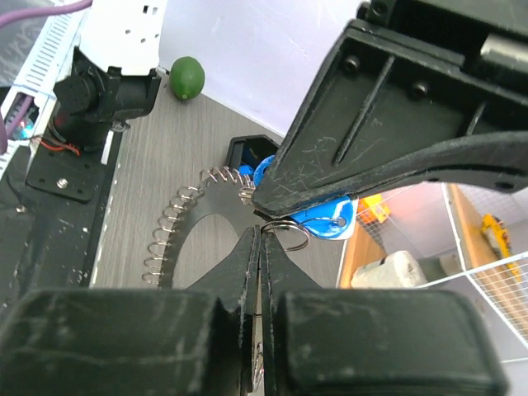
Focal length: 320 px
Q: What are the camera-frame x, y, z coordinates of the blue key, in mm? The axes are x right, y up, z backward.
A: (25, -10, -134)
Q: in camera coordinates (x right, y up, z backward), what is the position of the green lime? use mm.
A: (-138, 215, -578)
